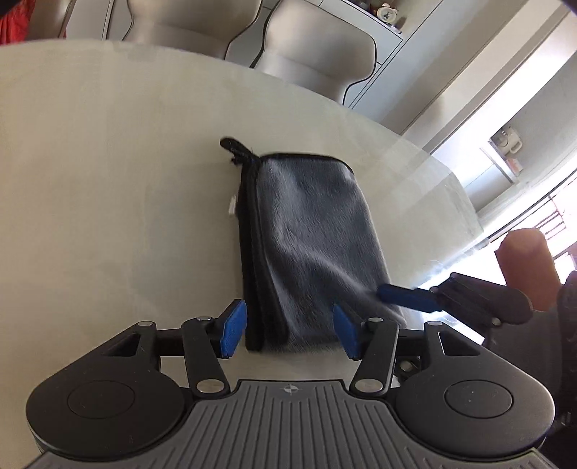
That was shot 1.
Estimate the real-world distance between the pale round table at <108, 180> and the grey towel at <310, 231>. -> 0.185 metres.
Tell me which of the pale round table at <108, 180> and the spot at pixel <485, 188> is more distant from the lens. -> The spot at pixel <485, 188>.
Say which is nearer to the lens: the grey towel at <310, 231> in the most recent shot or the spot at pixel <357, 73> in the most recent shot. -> The grey towel at <310, 231> in the most recent shot.
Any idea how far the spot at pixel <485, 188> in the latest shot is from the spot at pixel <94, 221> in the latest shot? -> 2.313 metres.
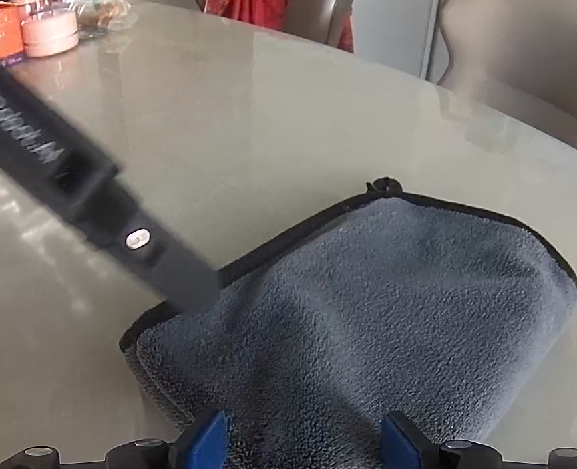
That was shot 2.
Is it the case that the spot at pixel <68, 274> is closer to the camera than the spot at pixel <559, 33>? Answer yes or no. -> Yes.
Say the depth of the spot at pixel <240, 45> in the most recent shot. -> 0.632 metres.
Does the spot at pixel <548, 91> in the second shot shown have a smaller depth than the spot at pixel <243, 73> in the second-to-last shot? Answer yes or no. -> No.
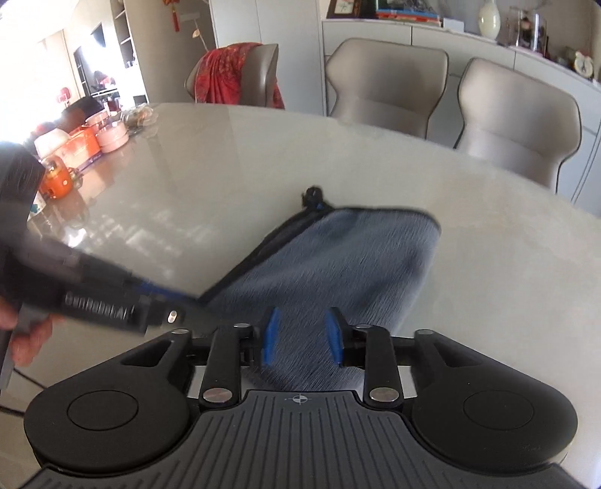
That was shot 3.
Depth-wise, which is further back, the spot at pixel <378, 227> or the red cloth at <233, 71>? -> The red cloth at <233, 71>.
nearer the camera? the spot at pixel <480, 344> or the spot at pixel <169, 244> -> The spot at pixel <480, 344>.
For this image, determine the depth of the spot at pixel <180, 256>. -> 0.288 metres.
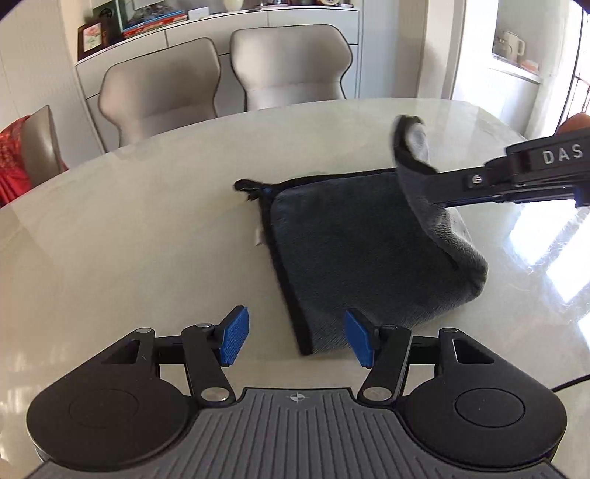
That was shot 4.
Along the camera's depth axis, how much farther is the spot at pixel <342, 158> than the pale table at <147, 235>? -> 0.075 metres.
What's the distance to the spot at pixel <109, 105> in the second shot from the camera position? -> 0.467 metres.
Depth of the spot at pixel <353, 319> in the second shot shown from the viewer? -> 0.196 metres.
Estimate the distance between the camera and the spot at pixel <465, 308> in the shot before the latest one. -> 0.214 metres.
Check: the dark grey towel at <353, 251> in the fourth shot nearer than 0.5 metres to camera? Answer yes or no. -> Yes.
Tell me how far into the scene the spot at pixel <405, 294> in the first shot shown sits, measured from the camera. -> 0.207 metres.
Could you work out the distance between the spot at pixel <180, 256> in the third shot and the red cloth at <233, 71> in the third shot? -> 0.966 metres.
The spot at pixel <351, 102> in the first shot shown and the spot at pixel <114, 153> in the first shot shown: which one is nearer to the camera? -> The spot at pixel <114, 153> in the first shot shown.
